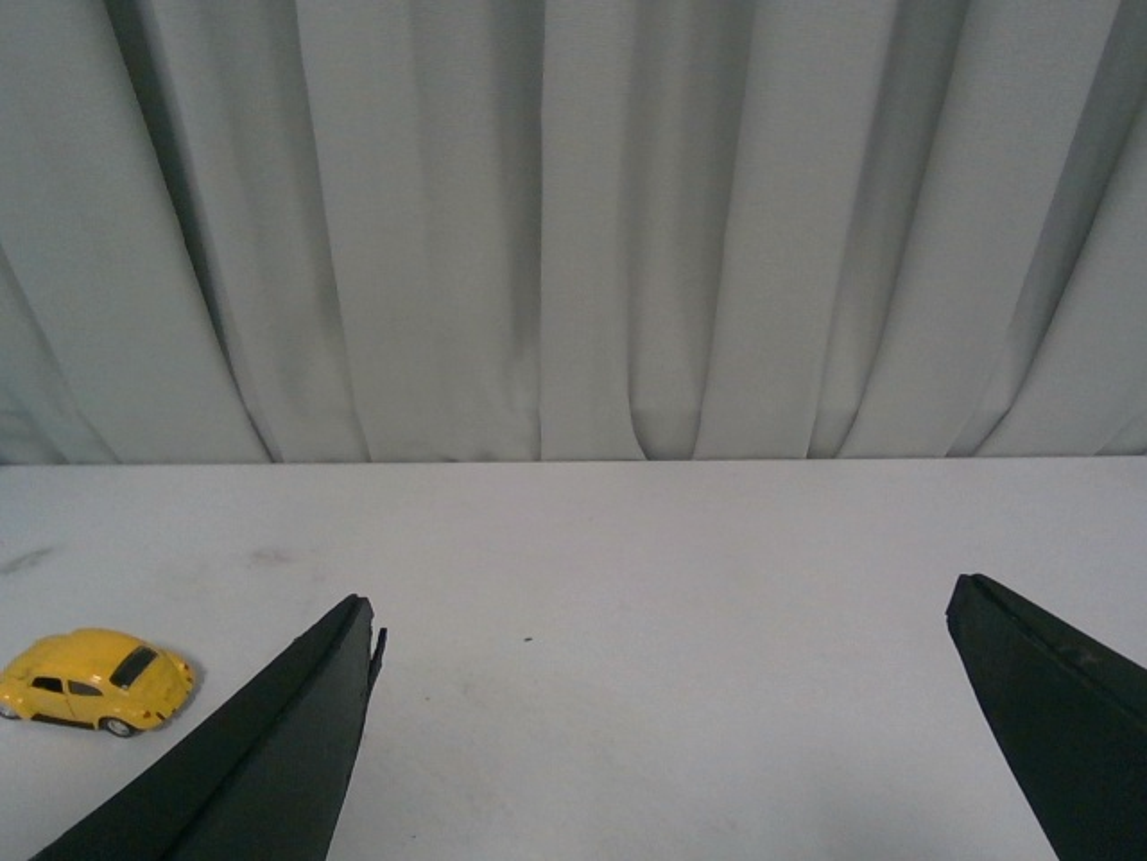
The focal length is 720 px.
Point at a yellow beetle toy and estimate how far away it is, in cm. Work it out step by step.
Location: (95, 682)
Edges: (90, 727), (105, 630)
Span in pixels = sqrt((105 - 90)^2 + (727 - 630)^2) = 98 px
True span ≈ 5.1 cm
Depth = focal length * true span / span in pixels = 720 * 5.1 / 98 = 37.5 cm
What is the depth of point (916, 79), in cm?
43.9
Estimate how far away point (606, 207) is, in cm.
45.7
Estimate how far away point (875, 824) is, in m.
0.337
